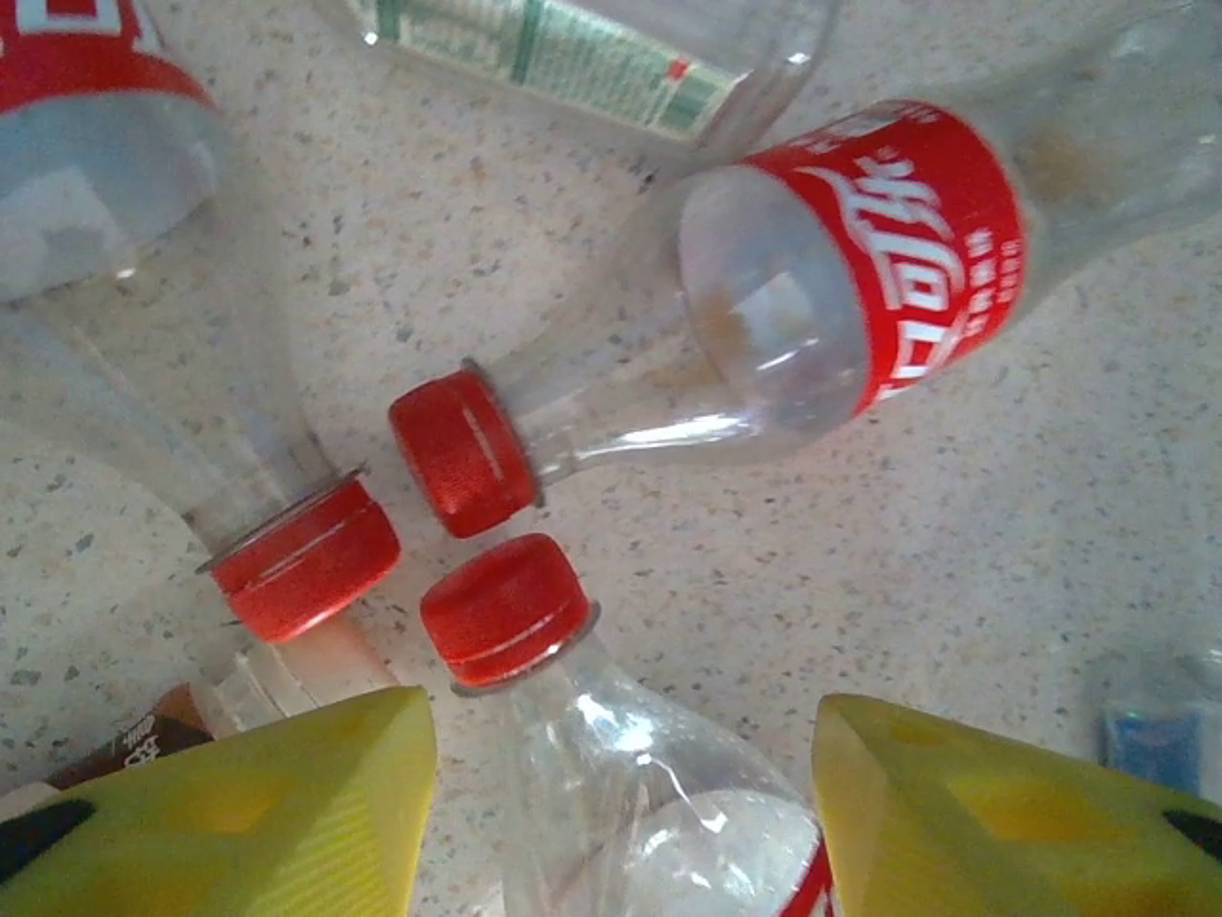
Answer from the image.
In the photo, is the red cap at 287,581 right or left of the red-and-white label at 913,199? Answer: Left.
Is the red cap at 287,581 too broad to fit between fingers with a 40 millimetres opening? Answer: Nope.
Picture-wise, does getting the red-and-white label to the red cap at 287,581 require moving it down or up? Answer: Down.
